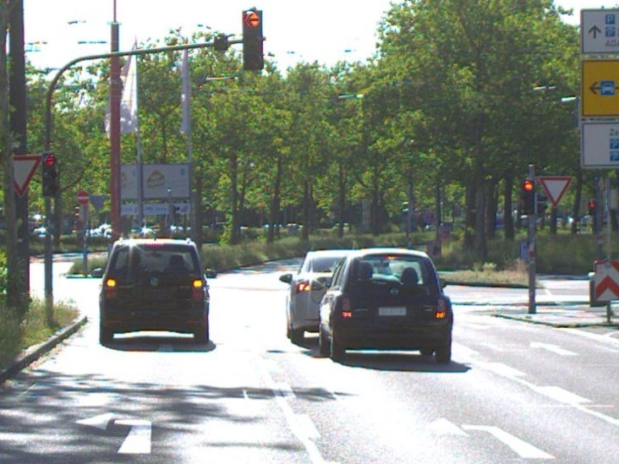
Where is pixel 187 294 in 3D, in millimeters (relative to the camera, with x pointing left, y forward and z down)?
(1885, 44784, 956)

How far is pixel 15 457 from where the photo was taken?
2045 centimetres

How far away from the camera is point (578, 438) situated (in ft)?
78.0

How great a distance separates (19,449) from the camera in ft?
70.2

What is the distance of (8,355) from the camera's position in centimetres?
3039

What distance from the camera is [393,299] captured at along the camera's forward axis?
3890 cm

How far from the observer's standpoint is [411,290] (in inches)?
1531

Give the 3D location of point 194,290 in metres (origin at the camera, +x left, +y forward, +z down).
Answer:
(1.78, 44.84, 0.90)

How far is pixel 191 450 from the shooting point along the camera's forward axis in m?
21.7

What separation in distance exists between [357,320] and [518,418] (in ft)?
44.5

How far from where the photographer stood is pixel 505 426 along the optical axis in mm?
25096

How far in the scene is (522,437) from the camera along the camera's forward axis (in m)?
23.7

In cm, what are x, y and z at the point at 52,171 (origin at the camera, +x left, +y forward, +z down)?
(456, 5133, -108)
